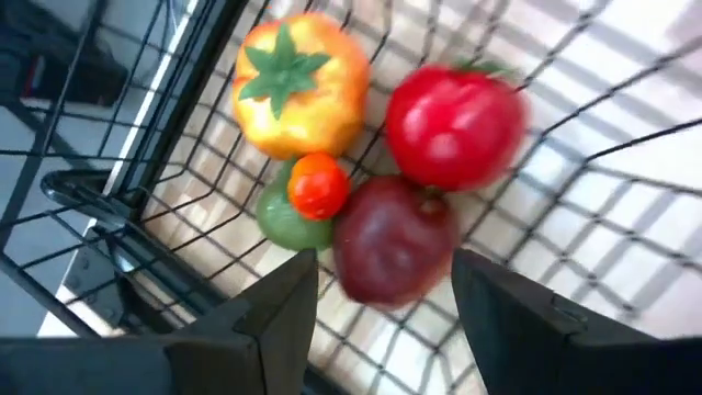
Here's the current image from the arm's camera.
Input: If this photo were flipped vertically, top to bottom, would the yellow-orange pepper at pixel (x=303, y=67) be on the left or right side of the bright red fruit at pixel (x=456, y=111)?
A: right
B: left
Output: B
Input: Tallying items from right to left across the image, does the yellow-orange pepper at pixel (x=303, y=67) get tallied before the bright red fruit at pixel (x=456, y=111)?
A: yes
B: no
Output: B
